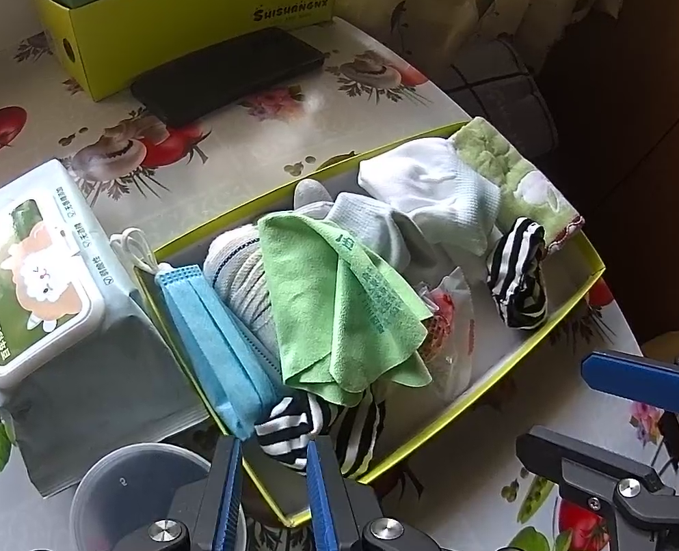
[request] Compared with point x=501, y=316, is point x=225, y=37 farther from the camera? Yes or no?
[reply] yes
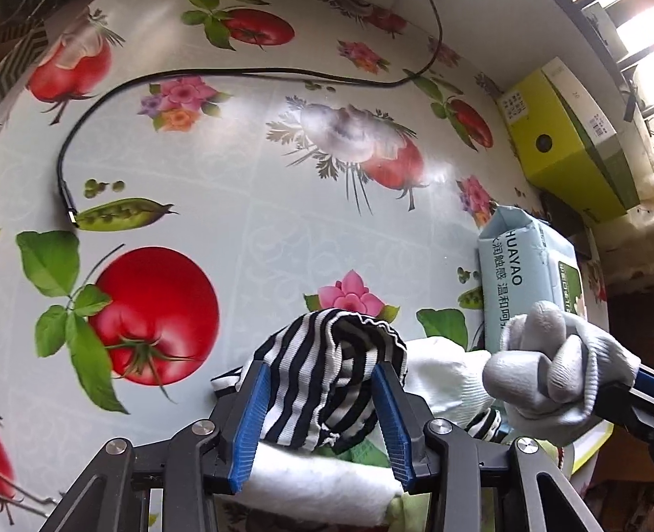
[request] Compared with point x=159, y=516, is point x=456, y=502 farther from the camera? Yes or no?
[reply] no
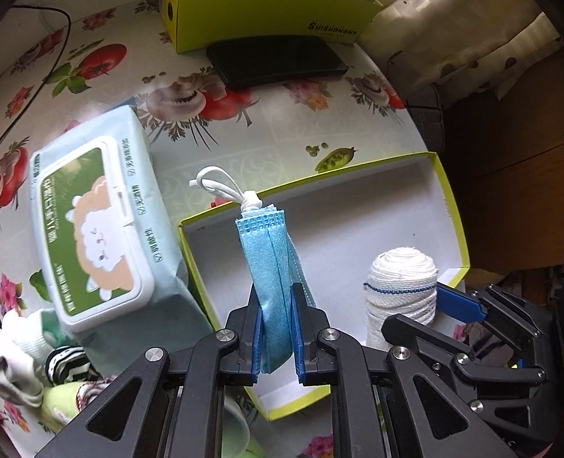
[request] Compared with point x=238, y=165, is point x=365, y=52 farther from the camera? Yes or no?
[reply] yes
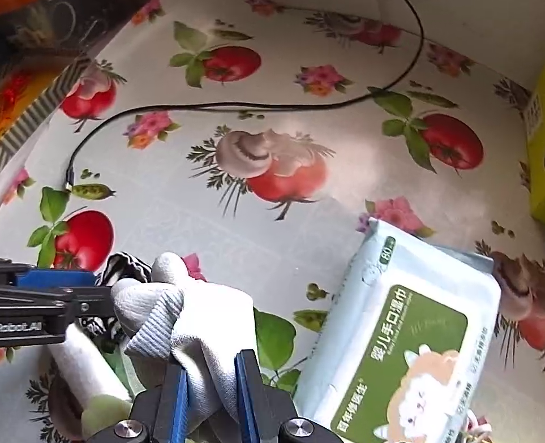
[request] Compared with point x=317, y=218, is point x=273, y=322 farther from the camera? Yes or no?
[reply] no
